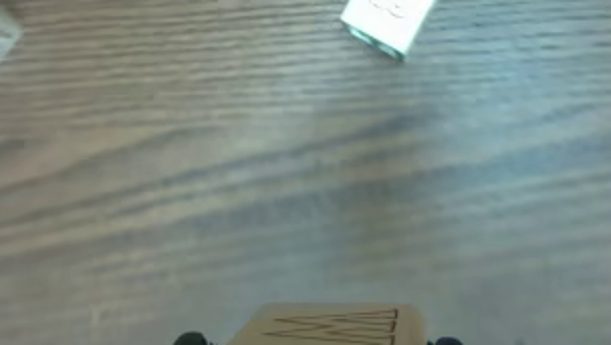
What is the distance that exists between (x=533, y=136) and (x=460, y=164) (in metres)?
0.034

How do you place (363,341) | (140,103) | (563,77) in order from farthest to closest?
(140,103) → (563,77) → (363,341)

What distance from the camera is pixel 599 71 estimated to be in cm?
27.3

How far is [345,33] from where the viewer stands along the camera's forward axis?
11.41 inches

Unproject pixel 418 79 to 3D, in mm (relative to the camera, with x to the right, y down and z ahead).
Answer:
(50, -41, 286)

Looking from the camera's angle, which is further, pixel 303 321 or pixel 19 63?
pixel 19 63

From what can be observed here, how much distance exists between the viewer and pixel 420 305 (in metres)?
0.290

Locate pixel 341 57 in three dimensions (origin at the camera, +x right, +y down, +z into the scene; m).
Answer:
(0.017, -0.052, 0.291)

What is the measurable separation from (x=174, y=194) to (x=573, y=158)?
0.179 metres

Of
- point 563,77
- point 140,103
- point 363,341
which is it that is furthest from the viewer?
point 140,103

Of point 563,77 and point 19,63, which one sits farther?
point 19,63

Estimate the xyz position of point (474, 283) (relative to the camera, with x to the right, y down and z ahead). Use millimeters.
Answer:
(74, 48, 286)

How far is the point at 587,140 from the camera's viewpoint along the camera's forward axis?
27.6cm

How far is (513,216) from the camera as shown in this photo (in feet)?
0.925

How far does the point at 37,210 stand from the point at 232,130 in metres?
0.102

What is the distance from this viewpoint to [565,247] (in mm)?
279

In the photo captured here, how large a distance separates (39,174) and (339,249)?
146 mm

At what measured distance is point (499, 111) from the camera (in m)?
0.281

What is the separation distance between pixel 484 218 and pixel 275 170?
0.095m

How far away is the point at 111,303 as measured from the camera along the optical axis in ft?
1.025

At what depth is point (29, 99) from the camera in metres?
0.315

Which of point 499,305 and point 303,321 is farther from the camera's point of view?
point 499,305

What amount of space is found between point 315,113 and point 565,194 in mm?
115
